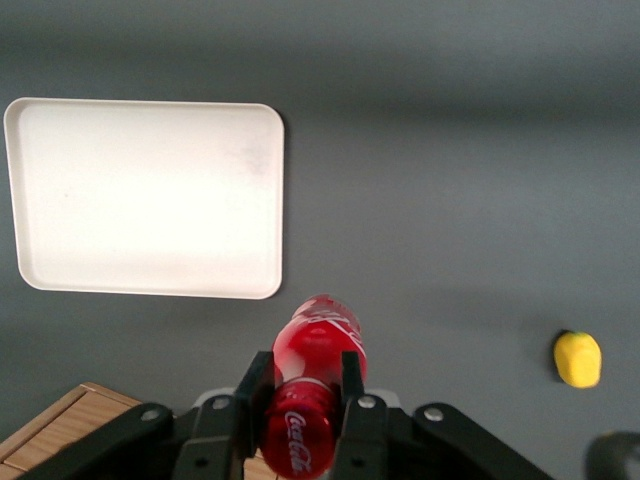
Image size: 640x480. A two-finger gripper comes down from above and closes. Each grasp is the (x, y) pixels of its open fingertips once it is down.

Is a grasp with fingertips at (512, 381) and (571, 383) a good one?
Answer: No

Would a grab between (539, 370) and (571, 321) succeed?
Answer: No

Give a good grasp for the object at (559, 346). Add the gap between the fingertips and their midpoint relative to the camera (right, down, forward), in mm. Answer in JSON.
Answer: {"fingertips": [[556, 379], [590, 331]], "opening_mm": 84, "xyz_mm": [358, 167, 550]}

